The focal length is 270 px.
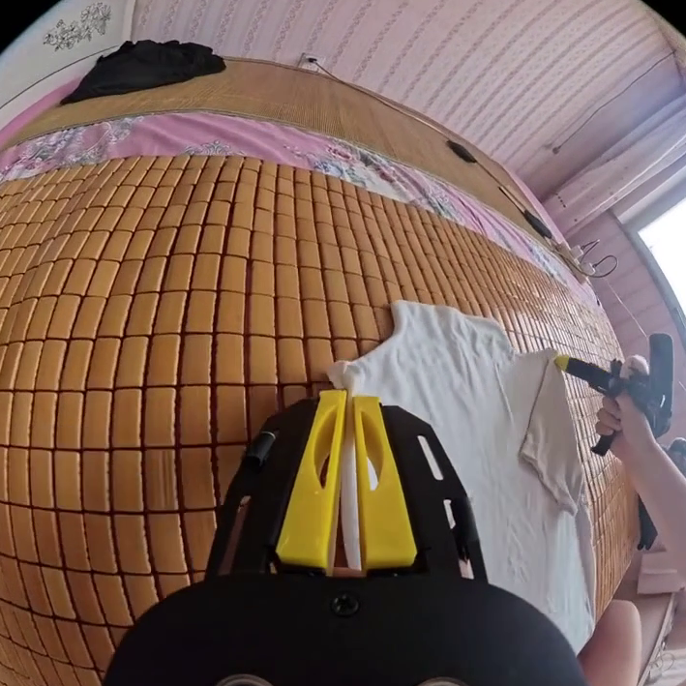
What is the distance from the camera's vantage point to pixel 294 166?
0.374 meters

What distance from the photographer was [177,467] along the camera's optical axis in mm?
151

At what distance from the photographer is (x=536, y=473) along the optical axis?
0.276 metres

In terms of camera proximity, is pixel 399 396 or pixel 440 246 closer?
pixel 399 396

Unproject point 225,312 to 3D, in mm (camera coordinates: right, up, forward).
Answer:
(-98, 28, 219)

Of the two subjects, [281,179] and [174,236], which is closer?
[174,236]

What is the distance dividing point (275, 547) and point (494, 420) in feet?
1.009

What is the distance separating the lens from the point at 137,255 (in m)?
0.213

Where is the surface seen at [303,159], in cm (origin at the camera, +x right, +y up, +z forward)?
(-6.7, 30.9, 40.5)

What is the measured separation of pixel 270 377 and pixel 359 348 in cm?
9.0

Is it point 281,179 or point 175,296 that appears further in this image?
point 281,179

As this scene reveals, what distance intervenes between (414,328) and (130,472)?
0.290 meters

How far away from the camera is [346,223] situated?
1.154 feet

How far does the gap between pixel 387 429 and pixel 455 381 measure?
0.218m

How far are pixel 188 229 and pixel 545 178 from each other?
231.1 cm

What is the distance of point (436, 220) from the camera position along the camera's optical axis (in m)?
0.478

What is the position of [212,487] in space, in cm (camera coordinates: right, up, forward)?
(-9.0, -9.3, 15.4)

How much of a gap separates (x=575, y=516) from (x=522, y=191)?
159.3 centimetres

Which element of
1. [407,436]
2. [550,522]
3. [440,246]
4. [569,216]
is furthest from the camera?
[569,216]

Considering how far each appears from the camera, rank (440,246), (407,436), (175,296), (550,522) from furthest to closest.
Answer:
(440,246), (550,522), (175,296), (407,436)

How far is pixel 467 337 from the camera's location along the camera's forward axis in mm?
325

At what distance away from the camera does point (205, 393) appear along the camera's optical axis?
0.182m

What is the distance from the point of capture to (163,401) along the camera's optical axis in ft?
0.550
